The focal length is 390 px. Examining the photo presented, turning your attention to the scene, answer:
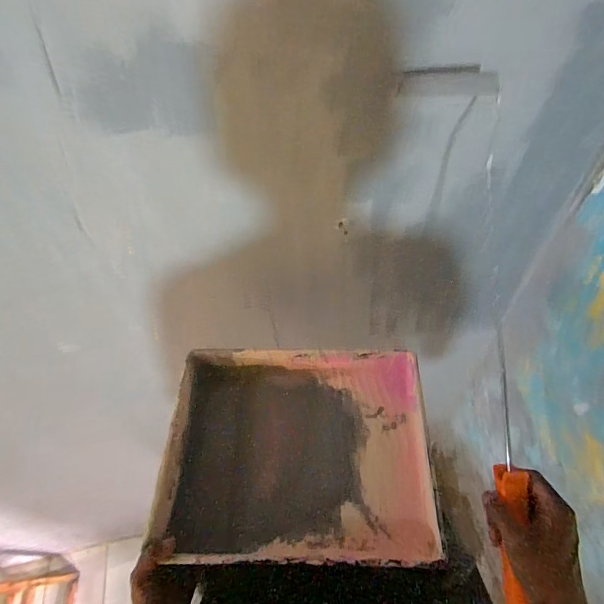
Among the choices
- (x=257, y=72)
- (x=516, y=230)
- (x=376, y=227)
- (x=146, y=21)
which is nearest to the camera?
(x=146, y=21)

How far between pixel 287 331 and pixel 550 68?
0.615 metres

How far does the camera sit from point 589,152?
673 mm

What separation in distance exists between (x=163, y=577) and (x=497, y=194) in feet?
2.610

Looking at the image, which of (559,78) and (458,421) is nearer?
(559,78)

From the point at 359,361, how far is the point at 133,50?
0.501 metres

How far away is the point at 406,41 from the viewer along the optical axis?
0.482 m

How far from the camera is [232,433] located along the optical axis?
1.884 ft

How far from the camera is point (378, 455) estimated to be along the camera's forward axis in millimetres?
541

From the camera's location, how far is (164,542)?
1.550 feet

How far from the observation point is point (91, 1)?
1.273 ft

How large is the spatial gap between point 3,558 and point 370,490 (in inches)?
97.03

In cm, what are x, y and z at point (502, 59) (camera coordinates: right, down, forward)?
(27.0, -32.7, 52.6)

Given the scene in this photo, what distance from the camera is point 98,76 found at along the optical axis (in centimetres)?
43.9

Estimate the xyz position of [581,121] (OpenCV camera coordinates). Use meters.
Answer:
(0.444, -0.285, 0.618)

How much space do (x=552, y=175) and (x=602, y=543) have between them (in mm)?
854

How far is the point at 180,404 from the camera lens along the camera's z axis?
0.567 m

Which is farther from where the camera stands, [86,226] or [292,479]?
[86,226]

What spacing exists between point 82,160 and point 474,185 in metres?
0.621

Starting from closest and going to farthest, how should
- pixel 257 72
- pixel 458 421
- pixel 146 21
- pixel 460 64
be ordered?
pixel 146 21 → pixel 257 72 → pixel 460 64 → pixel 458 421

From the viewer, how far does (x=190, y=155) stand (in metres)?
0.534

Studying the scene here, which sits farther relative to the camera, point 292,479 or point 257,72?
point 292,479

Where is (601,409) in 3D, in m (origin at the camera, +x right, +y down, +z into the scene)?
(0.640, 0.229, 0.833)
